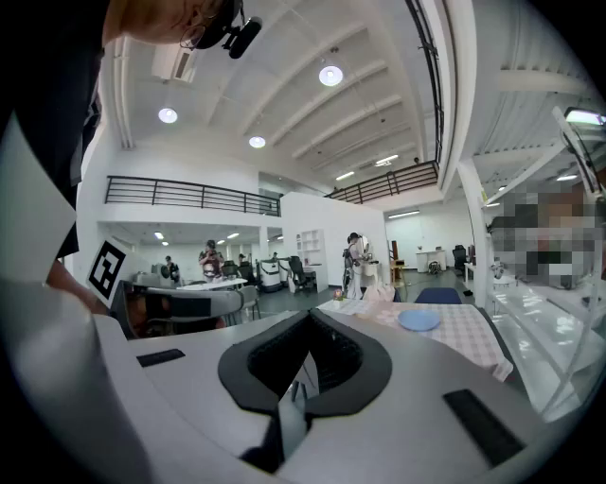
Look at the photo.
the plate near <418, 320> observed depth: 0.6 meters
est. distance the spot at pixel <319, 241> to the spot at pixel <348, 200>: 2.6 meters
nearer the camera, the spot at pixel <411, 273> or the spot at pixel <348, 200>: The spot at pixel <411, 273>
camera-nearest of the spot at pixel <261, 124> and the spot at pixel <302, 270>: The spot at pixel <302, 270>
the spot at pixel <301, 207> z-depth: 5.1 meters
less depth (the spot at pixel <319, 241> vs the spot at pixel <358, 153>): The spot at pixel <319, 241>
